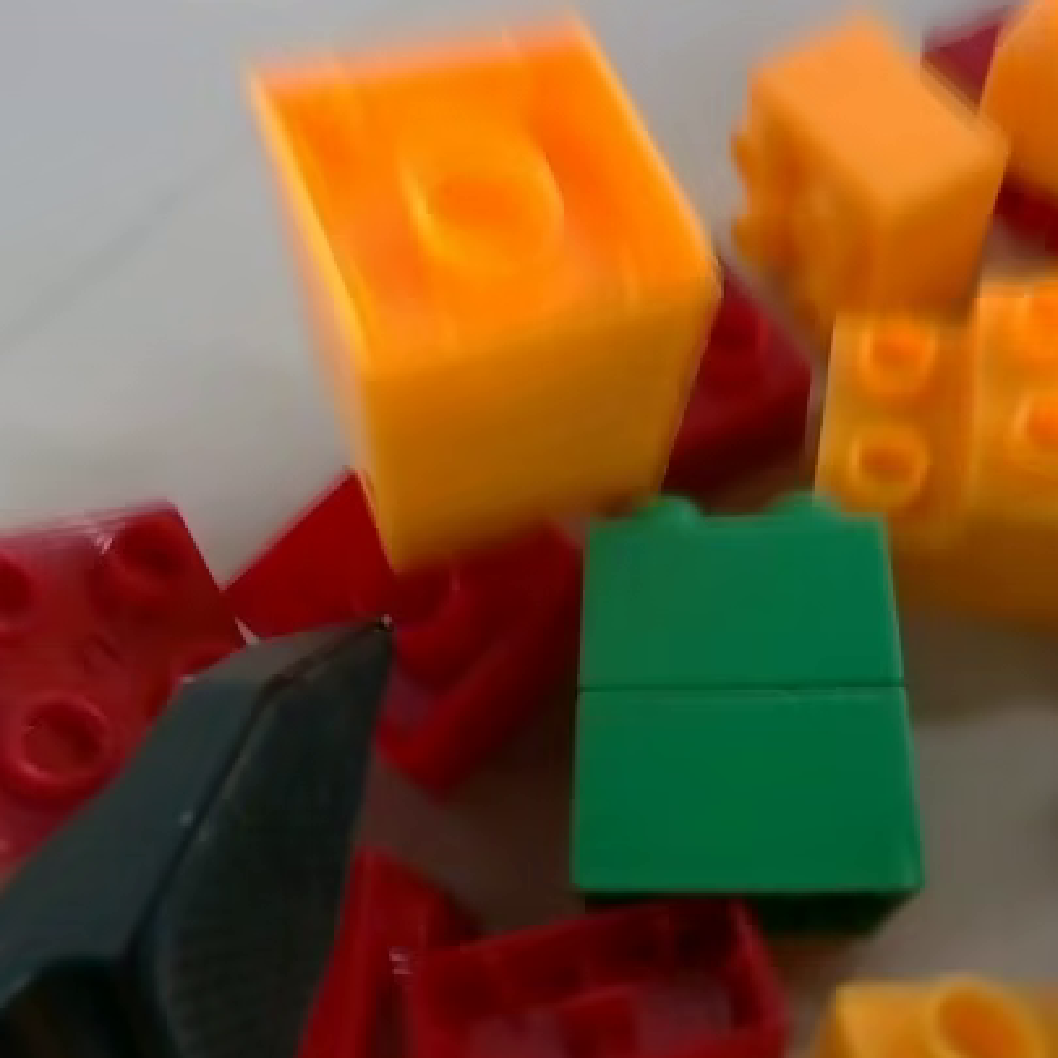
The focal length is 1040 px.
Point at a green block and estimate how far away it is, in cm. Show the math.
Location: (769, 602)
Endpoints: (587, 597), (892, 590)
Apparent span = √((892 - 587)² + (597 - 590)²) = 305 px
Real span ≈ 3.1 cm
Depth = focal length · real span / apparent span = 1040 · 3.1 / 305 = 10.6 cm
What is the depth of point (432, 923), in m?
0.107
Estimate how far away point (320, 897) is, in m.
0.078
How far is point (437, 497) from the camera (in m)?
0.103
